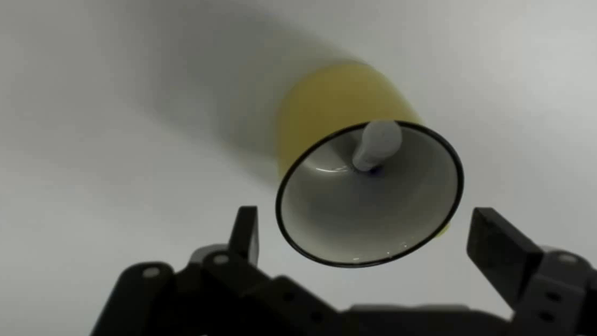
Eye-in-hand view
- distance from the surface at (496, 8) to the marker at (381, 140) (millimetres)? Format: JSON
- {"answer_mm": 149}
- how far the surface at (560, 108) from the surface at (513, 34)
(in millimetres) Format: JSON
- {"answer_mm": 76}
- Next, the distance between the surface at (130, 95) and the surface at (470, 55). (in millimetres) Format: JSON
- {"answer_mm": 216}
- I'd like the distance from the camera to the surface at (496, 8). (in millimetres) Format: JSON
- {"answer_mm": 238}
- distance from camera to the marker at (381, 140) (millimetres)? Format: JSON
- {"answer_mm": 150}
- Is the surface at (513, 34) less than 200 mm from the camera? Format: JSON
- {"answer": false}
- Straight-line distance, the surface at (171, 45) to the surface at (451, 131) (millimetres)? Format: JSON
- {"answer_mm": 198}
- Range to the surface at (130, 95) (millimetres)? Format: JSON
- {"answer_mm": 246}
